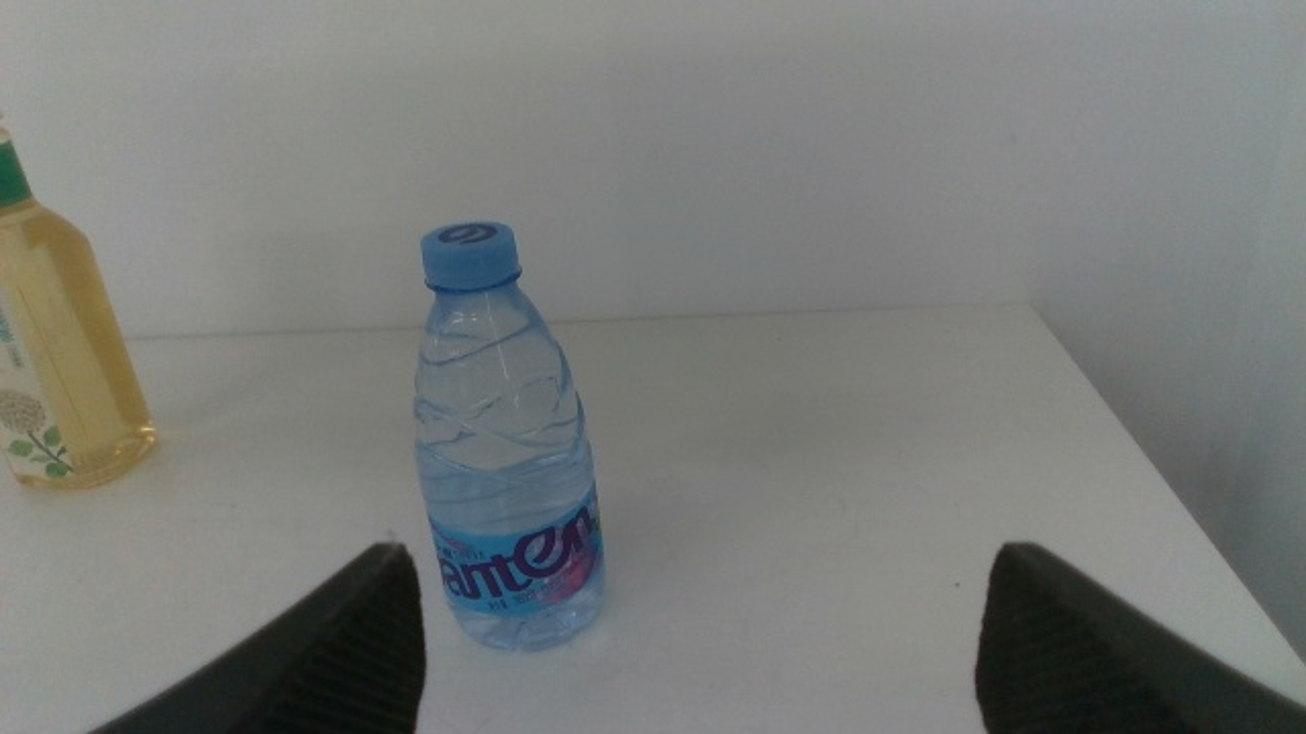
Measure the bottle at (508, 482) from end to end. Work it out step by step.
Actual span ~ 16.6 cm
Edge pixels: (457, 225), (541, 646)
Span in pixels = sqrt((541 - 457)**2 + (646 - 225)**2) = 429 px
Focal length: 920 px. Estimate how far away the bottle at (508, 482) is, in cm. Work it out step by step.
Distance = focal length * actual span / span in pixels = 920 * 16.6 / 429 = 35.6 cm
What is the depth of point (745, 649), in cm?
36.0
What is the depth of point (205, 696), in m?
0.081
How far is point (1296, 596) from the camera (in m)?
0.585
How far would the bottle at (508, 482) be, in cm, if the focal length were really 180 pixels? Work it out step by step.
Distance = focal length * actual span / span in pixels = 180 * 16.6 / 429 = 7.0 cm
